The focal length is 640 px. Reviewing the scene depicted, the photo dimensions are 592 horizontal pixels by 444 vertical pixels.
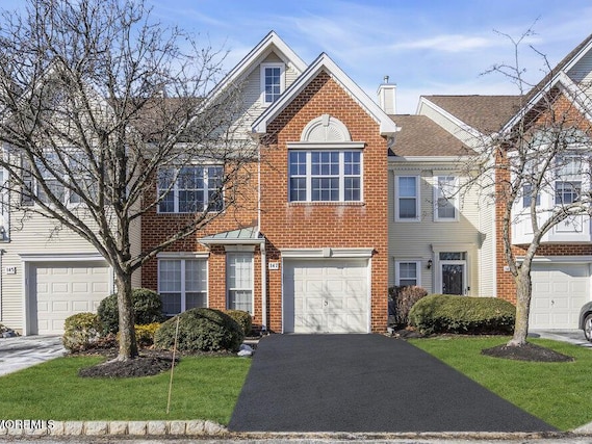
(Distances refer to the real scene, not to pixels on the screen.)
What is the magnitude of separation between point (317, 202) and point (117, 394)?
999 centimetres

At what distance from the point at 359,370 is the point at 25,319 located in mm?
11567

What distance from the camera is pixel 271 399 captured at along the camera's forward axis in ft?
32.7

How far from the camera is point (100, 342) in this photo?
15.4m

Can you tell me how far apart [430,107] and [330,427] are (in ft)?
64.9

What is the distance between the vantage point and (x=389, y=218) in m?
21.5

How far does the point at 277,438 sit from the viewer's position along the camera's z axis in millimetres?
8146

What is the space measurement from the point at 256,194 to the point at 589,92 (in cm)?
1129

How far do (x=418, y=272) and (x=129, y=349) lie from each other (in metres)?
11.7

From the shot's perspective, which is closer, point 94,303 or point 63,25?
point 63,25

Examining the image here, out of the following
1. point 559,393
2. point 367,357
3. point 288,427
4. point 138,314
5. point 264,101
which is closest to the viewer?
point 288,427

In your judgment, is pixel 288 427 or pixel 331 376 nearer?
pixel 288 427

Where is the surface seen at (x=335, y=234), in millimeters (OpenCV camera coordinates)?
(1161, 367, 18773)

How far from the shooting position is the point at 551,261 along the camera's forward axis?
20.0 m

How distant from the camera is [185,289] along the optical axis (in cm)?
1980

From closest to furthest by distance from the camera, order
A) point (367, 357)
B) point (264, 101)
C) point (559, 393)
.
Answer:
point (559, 393) → point (367, 357) → point (264, 101)

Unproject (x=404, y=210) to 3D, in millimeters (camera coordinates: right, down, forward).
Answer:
(3646, -386, 21566)

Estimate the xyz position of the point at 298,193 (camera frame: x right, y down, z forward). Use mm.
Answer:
(60, -830, 18848)

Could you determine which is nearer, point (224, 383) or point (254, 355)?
point (224, 383)

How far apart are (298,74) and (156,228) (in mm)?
6899

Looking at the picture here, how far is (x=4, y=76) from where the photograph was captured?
10.7 metres

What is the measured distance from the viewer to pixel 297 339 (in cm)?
1725

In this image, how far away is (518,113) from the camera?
55.7 ft
